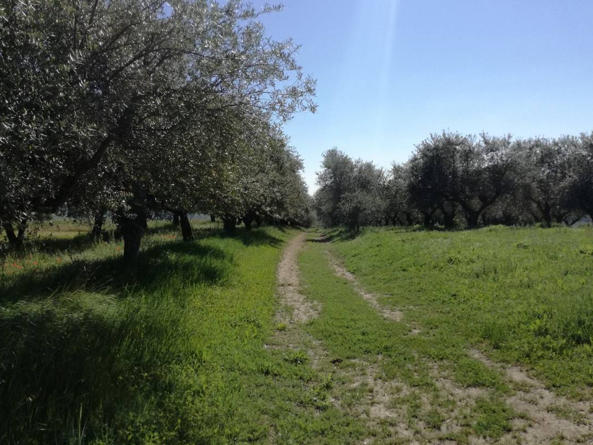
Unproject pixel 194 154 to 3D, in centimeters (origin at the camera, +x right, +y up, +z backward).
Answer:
(-215, 144, -755)

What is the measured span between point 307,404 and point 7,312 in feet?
16.9

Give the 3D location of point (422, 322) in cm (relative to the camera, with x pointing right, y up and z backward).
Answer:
(301, -240, -840)

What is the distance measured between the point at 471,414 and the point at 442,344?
2.38 metres

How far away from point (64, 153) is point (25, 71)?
5.24 feet

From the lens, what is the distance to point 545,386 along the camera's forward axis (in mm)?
5295

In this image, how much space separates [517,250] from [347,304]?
7.41m

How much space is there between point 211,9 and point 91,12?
1993 mm

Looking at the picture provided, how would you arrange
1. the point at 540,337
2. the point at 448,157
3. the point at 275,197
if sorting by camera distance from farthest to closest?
the point at 448,157, the point at 275,197, the point at 540,337

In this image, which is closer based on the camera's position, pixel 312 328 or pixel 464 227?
pixel 312 328

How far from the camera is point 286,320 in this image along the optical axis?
9.22 meters

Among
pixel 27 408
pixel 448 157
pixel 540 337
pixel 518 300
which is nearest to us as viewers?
pixel 27 408

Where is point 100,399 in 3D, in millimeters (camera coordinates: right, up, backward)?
(-2477, -2238, -4494)

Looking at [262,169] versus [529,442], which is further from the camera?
[262,169]

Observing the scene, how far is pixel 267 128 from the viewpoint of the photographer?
8.04 metres

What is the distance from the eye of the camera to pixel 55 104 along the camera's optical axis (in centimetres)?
482

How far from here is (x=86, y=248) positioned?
61.3 feet

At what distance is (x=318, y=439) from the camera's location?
14.1 ft

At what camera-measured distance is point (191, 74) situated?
22.9 feet

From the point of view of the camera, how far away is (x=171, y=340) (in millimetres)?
6312

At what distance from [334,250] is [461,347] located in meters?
19.7

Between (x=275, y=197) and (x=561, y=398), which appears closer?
(x=561, y=398)

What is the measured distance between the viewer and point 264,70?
736cm
